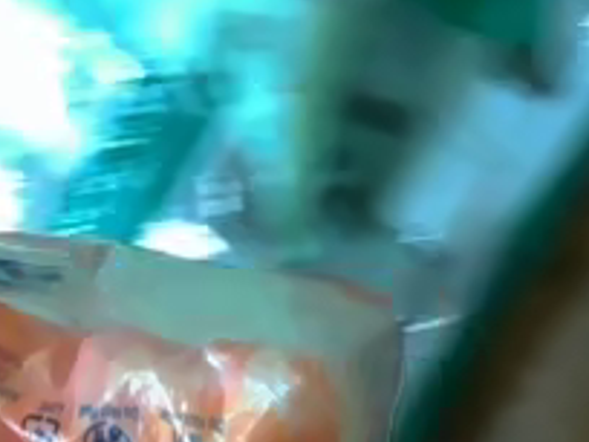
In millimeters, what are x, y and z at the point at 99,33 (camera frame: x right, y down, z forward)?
(-27, -26, 133)

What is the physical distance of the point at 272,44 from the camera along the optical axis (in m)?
0.119

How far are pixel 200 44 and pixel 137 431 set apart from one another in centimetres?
5.8

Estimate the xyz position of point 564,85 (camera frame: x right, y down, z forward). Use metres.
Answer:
(0.034, -0.017, 0.123)

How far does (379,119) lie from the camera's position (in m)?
0.134

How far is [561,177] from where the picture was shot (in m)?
0.129

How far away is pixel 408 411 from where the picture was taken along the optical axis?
5.52 inches

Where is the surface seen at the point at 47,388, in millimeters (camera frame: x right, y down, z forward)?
(-23, 16, 86)

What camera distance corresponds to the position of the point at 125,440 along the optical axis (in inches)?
3.27

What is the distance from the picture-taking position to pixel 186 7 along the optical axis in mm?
122

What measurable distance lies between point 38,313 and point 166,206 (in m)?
0.069

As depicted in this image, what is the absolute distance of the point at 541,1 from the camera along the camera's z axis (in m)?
0.123

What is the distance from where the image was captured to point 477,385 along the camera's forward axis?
0.142 m

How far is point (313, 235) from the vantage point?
0.143m
